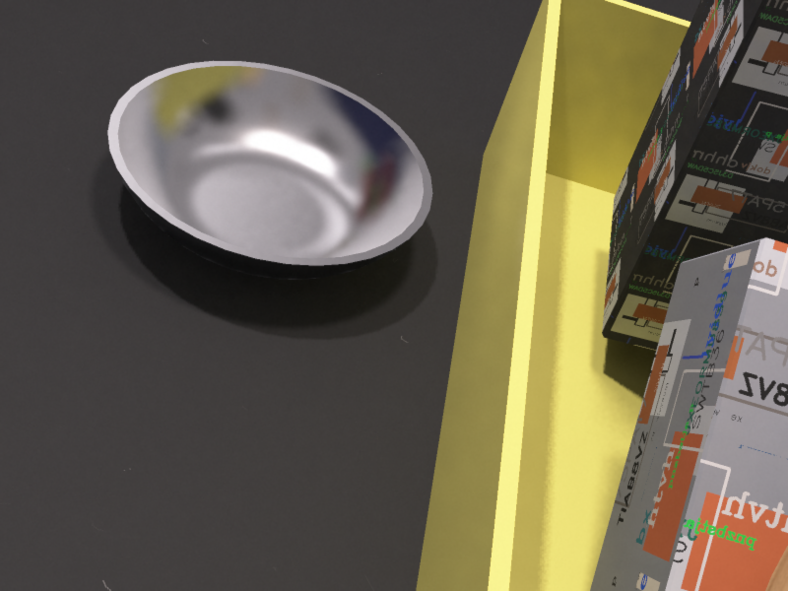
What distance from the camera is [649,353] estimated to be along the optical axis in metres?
0.442

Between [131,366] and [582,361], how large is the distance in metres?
0.141

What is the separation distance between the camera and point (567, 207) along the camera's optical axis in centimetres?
49.2

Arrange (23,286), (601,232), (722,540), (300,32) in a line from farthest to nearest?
(300,32), (601,232), (23,286), (722,540)

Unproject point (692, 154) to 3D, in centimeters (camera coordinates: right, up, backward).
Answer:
(7.8, 3.7, -36.0)

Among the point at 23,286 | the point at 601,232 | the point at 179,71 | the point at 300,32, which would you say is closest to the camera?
the point at 23,286

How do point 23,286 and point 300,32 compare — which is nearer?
point 23,286

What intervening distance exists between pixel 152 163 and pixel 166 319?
62 millimetres

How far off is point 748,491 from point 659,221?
0.107 m

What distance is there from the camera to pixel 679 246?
38.6cm

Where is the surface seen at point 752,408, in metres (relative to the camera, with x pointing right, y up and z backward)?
(0.077, -0.024, -0.294)

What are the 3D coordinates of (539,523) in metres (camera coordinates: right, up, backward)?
(0.040, -0.062, -0.374)

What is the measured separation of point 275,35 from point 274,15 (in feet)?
0.050

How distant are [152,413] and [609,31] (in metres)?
0.207

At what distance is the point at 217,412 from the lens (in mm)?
377

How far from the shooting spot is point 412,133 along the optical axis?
0.506 meters

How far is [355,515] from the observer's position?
363 millimetres

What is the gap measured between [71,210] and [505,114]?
5.96 inches

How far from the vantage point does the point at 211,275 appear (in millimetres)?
418

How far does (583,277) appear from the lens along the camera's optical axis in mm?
463

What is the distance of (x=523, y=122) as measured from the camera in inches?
16.44

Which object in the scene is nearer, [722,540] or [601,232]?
[722,540]

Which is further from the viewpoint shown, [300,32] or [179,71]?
[300,32]
